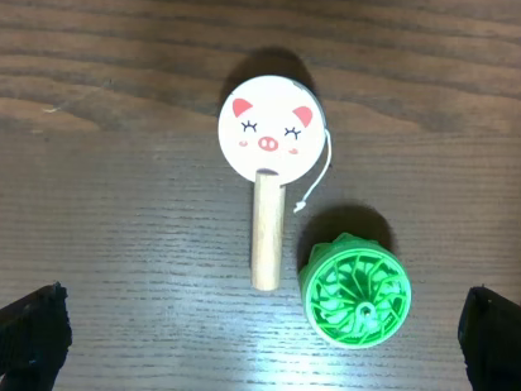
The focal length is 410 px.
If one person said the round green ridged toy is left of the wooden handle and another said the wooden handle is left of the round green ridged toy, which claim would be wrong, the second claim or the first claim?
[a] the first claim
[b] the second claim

[a] the first claim

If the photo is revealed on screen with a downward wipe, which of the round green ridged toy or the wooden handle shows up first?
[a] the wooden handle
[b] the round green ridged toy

[a] the wooden handle

